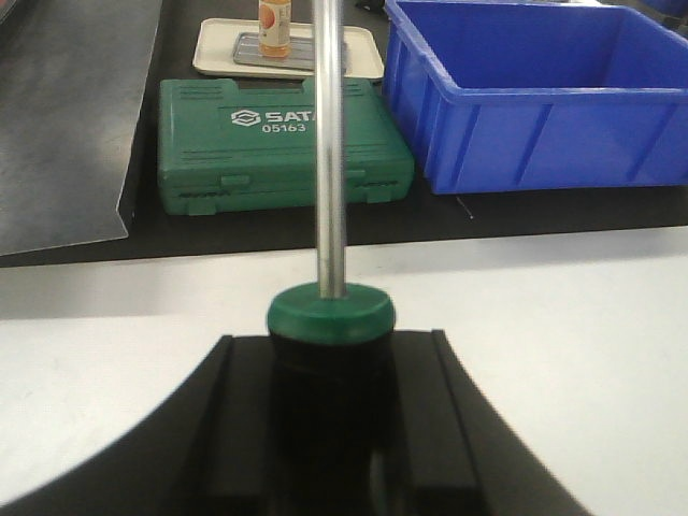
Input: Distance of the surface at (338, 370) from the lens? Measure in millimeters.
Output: 93
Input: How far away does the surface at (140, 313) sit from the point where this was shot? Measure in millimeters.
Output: 629
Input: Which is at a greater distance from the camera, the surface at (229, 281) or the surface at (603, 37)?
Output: surface at (603, 37)
